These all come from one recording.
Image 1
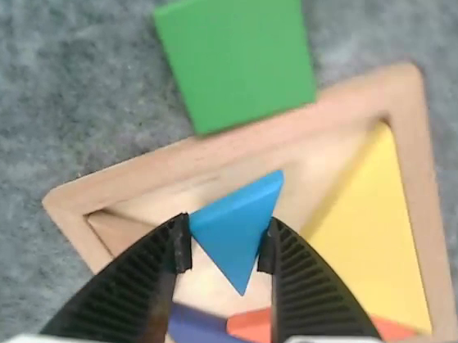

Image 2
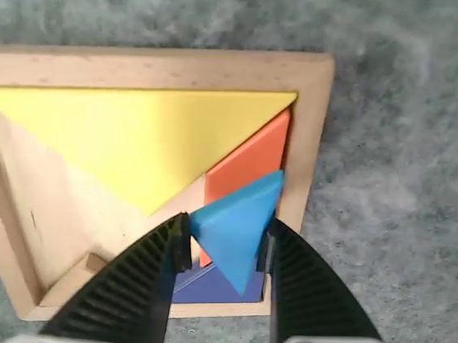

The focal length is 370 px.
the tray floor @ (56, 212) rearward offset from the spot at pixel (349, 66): 0.9 inches
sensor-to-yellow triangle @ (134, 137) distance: 4.7 inches
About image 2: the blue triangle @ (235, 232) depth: 4.8 inches
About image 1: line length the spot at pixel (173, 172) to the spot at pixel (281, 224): 1.6 inches
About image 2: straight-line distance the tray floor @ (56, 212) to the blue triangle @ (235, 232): 2.9 inches
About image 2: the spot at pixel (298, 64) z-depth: 4.3 inches
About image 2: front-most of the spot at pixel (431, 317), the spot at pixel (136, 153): The spot at pixel (136, 153)
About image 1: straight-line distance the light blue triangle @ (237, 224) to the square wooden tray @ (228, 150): 1.0 inches
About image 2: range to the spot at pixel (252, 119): 4.7 inches
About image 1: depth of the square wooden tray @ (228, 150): 4.7 inches
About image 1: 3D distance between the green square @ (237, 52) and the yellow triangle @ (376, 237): 3.1 inches
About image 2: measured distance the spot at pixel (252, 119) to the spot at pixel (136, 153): 1.6 inches
